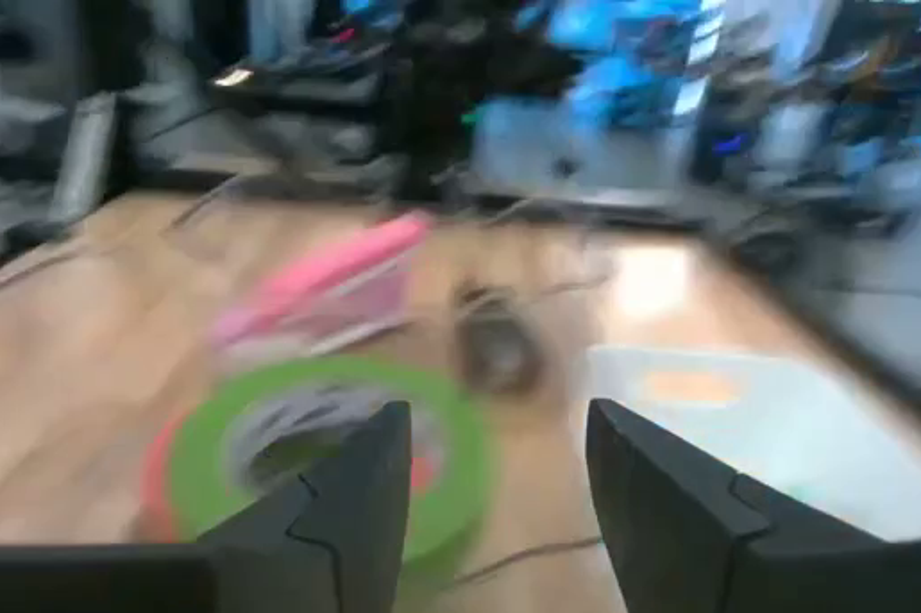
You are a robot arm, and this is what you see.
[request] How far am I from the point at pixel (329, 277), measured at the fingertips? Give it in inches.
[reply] approximately 11.7 inches
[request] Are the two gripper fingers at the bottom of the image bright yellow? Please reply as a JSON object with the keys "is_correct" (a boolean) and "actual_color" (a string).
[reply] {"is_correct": false, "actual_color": "dark grey"}
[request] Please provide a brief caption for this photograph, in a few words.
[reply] Blurred view of a cluttered wooden tabletop
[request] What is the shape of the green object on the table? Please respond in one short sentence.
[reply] The green object is ring-shaped, with a round opening in the middle.
